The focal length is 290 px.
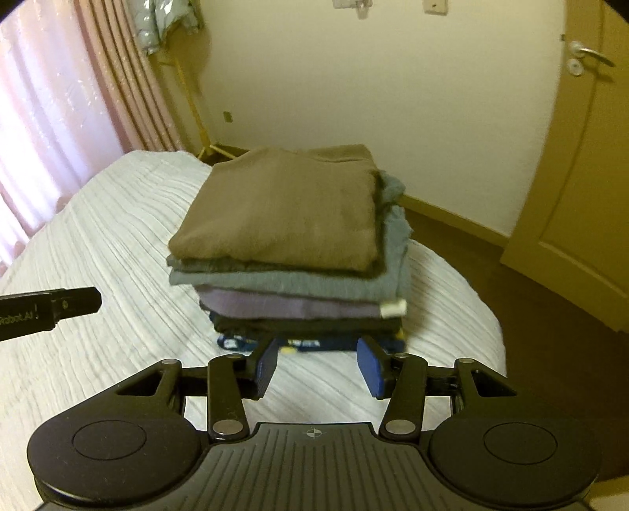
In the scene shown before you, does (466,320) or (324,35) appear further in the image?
(324,35)

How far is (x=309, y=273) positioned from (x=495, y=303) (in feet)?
3.687

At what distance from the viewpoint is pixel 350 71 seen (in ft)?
3.833

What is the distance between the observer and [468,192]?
1279 millimetres

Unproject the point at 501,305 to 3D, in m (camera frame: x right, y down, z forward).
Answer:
(0.822, 0.147, 1.098)

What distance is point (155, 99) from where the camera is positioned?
148.9cm

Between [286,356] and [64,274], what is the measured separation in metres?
0.786

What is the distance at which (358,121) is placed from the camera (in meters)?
1.380

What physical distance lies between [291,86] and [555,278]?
5.570 ft

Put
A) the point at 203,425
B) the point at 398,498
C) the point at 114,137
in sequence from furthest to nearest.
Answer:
1. the point at 114,137
2. the point at 203,425
3. the point at 398,498

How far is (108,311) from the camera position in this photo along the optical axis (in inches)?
22.12

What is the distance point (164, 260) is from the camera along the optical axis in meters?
0.630

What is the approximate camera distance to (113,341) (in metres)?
0.509

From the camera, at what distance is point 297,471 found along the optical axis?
4.8 centimetres

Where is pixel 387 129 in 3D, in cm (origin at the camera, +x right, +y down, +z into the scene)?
(36.5, -70.6, 131.2)

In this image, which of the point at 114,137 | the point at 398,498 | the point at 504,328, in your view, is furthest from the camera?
the point at 114,137

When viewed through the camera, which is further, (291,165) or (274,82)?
(274,82)

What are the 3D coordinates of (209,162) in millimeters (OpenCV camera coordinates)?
(-831, -875, 2149)

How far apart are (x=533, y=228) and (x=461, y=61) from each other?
2.454 feet

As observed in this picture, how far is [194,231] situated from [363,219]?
0.205 meters

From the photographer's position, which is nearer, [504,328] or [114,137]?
[504,328]

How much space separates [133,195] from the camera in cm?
86.2

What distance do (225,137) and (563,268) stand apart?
7.958 feet
